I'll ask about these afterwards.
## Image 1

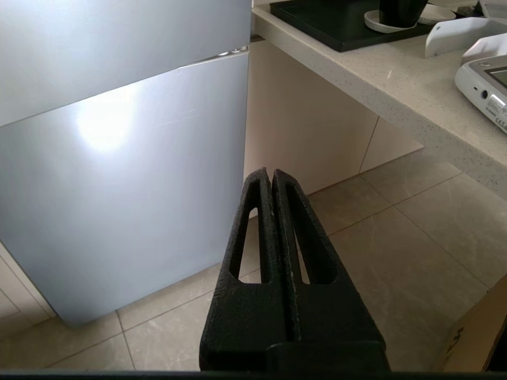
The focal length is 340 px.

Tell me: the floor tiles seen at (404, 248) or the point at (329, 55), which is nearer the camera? The point at (329, 55).
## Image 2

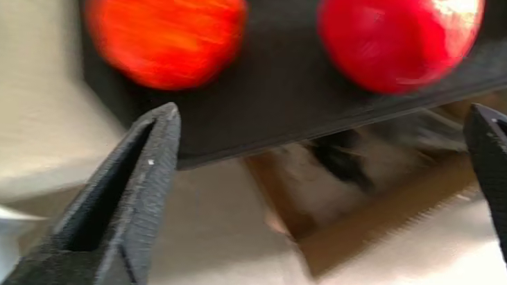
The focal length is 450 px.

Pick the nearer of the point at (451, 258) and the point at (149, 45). The point at (149, 45).
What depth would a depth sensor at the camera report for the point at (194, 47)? Roughly 24.6cm.
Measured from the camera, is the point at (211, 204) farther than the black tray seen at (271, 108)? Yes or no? Yes.
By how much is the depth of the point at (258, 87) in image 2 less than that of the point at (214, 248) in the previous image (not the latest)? 87.2cm.
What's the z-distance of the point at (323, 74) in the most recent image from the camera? Roughly 28.2cm.
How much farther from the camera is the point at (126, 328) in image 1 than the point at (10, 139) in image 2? 74.6cm.
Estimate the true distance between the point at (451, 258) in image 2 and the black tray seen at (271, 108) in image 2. Roughly 96.0cm.
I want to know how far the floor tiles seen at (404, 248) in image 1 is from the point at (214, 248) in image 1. Roughly 73.9cm.
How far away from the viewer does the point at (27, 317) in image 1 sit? Roughly 104.5cm.
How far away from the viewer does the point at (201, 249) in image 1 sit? Roughly 112.2cm.
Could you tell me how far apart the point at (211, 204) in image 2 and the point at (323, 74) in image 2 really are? Roughly 92.7cm.
